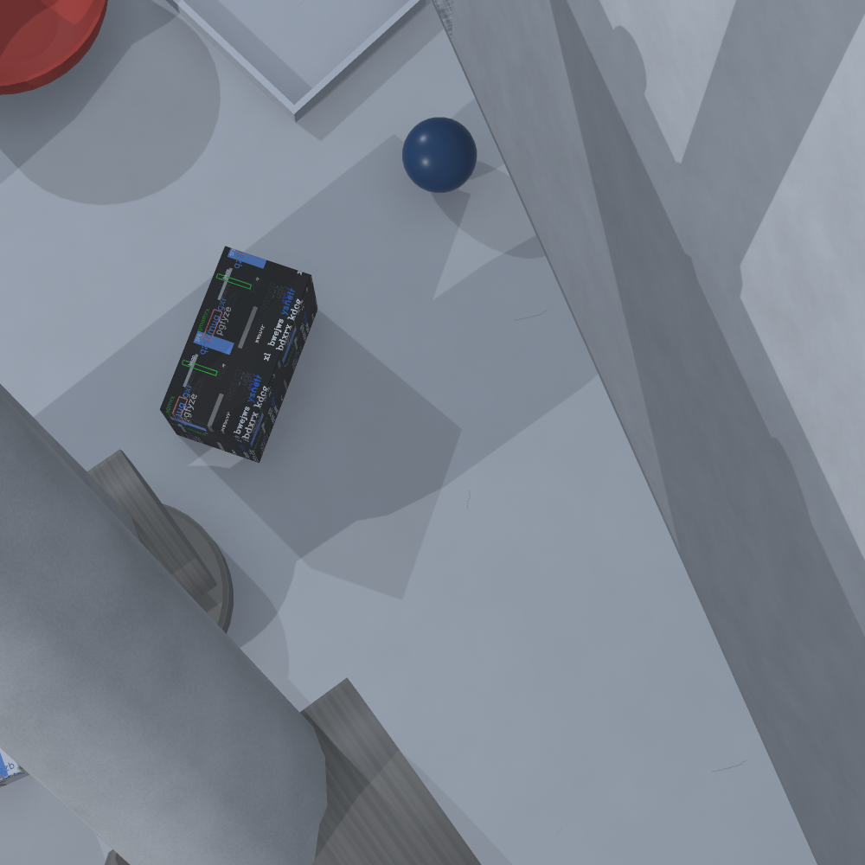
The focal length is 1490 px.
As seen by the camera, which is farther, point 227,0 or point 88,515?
point 227,0

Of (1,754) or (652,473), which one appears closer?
(1,754)

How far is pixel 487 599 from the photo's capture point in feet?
3.552

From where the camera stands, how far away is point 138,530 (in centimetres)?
87.6

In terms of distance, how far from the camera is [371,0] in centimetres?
118.6

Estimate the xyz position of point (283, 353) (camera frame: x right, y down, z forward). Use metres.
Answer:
(-0.105, -0.056, 1.048)

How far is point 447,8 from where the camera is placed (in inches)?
76.83

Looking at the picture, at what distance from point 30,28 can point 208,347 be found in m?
0.333

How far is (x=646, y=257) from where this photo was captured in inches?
56.73

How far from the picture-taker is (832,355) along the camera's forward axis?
1.080 metres

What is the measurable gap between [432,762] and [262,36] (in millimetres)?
575

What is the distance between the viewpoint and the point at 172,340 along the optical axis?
1.123 metres

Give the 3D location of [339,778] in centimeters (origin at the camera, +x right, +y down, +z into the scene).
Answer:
(-3.4, 12.5, 54.1)

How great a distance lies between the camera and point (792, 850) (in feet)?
3.431

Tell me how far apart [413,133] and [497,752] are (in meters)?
0.457

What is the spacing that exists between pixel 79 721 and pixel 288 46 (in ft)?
2.638

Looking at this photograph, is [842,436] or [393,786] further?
[842,436]
